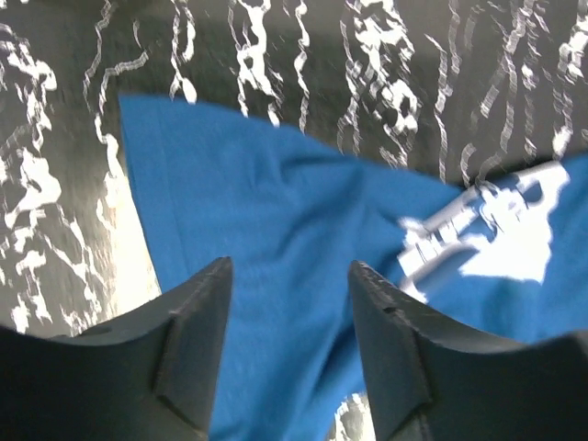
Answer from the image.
<question>Please compute the straight-line distance between the spot at (277, 257) and the spot at (406, 299).
1) 22.5 cm
2) 11.0 cm</question>
<answer>1)</answer>
<question>quick check: the spot at (363, 334) or the spot at (406, 299) closer to cam?
1) the spot at (363, 334)
2) the spot at (406, 299)</question>
<answer>2)</answer>
<question>The spot at (277, 257) is how far from the camera?
1) 32.1 cm
2) 15.8 cm
3) 7.8 cm</question>
<answer>1)</answer>
<question>Quick one: depth of the spot at (402, 312)?
1) 15.7 cm
2) 9.0 cm
3) 5.1 cm</question>
<answer>2)</answer>
<question>Can you tell how far the spot at (220, 132) is from the camera?
1) 29.0 cm
2) 42.1 cm</question>
<answer>1)</answer>
<question>Can you tell how far the spot at (467, 181) is from the camera?
1) 53.1 cm
2) 35.3 cm</question>
<answer>2)</answer>
<question>Say the depth of the spot at (130, 95).
1) 18.0 cm
2) 27.1 cm
3) 40.8 cm</question>
<answer>2)</answer>
<question>Work out how far the spot at (130, 95) is from the spot at (402, 312).
1) 26.6 cm
2) 15.2 cm</question>
<answer>1)</answer>
